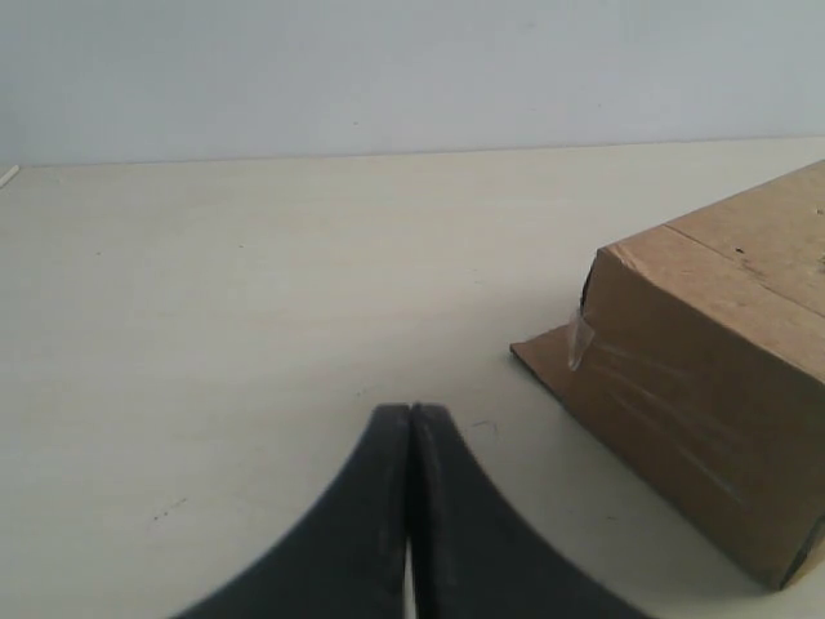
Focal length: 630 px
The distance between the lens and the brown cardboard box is twenty-seven centimetres.
